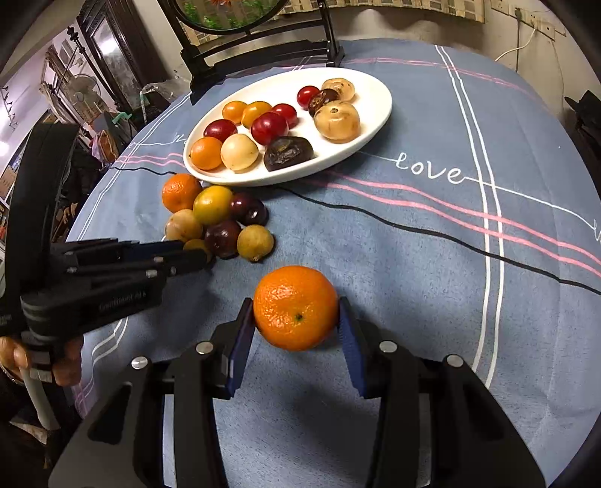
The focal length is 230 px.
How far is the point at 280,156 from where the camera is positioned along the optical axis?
7.36 inches

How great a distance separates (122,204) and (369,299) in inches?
15.20

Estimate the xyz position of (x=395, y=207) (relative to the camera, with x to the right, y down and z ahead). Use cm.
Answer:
(7.6, -2.9, 16.5)

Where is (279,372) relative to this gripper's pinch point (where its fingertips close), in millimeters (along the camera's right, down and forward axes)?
(-13, 45, 3)

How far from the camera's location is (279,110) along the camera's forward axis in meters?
0.23

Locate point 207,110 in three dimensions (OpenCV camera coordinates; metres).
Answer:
(-0.177, -0.263, 0.370)

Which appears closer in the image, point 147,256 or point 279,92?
point 147,256

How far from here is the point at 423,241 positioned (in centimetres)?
14.6

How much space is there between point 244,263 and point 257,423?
123 millimetres

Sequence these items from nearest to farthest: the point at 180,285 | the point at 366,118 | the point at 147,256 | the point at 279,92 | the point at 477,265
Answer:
the point at 477,265
the point at 147,256
the point at 180,285
the point at 366,118
the point at 279,92

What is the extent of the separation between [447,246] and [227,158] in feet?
0.68

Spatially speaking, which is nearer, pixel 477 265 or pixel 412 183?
pixel 477 265

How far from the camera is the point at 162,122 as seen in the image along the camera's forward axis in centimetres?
42.5

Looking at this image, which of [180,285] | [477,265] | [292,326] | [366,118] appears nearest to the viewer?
[292,326]

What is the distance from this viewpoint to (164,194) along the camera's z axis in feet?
0.69

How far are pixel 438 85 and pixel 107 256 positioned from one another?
43.5 centimetres

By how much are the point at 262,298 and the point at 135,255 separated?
120mm

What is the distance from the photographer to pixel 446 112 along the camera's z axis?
0.20 m

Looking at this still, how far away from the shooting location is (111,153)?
4.417 ft

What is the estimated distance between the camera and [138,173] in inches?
12.90

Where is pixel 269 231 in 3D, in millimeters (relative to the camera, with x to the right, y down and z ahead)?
(-23, -12, 191)

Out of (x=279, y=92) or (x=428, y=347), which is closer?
(x=428, y=347)

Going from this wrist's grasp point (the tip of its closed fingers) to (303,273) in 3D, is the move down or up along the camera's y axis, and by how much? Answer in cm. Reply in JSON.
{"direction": "up", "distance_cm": 2.2}

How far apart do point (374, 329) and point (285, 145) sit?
16.7 centimetres

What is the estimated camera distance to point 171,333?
6.52 inches

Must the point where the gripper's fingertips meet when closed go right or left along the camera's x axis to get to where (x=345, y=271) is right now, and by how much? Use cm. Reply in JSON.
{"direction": "right", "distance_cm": 3.1}

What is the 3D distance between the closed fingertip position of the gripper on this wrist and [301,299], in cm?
2.6
